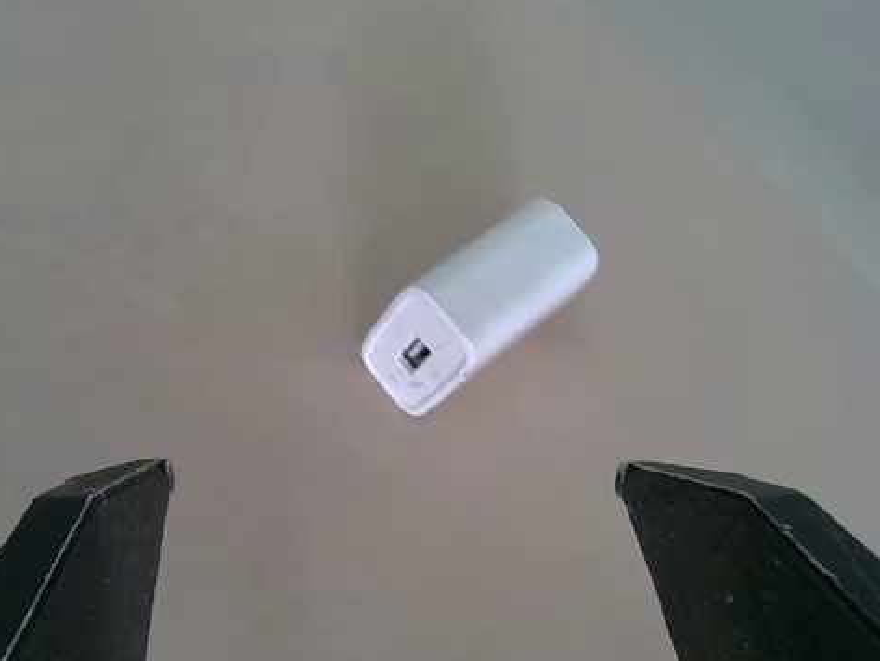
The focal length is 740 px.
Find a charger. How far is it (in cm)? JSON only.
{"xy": [479, 305], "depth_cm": 15.3}
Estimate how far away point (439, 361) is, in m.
0.16
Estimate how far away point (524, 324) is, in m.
0.16
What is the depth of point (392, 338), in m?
0.16
